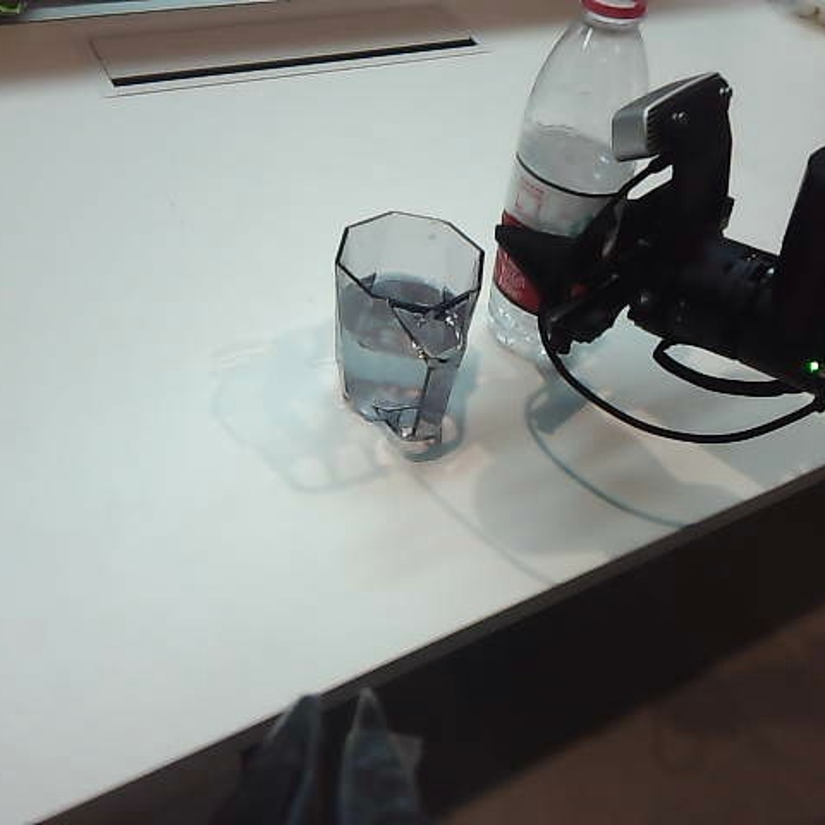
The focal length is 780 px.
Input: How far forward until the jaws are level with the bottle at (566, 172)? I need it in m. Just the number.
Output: 0.366
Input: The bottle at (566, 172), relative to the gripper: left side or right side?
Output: right
